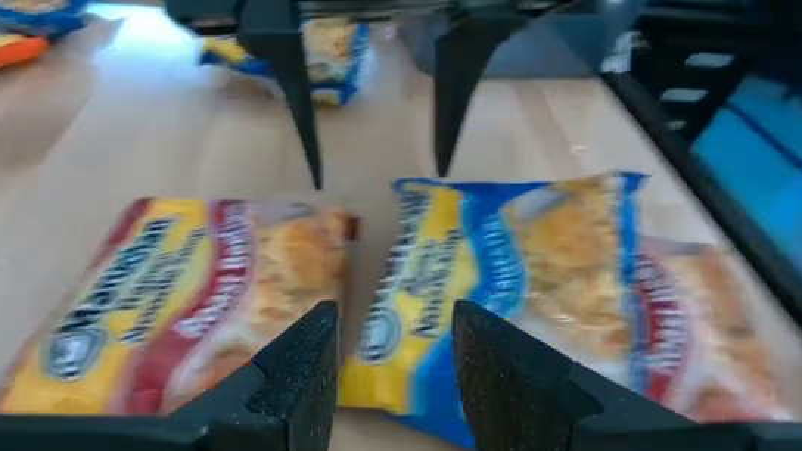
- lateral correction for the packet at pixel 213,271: left
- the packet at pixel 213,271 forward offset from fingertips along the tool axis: 81 mm
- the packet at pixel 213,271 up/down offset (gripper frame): 25 mm down
